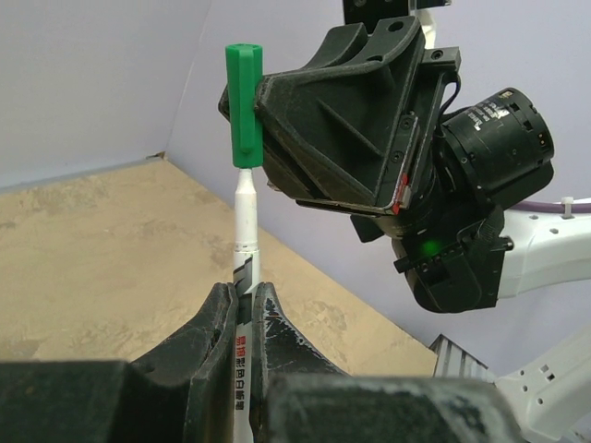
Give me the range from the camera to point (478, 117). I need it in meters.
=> 0.249 m
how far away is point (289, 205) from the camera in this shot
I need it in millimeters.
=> 843 mm
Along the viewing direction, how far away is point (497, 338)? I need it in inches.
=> 29.5 in
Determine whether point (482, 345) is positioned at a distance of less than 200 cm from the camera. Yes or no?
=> yes
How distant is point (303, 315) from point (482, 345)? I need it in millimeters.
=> 360 mm
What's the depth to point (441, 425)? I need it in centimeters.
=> 3.1 cm
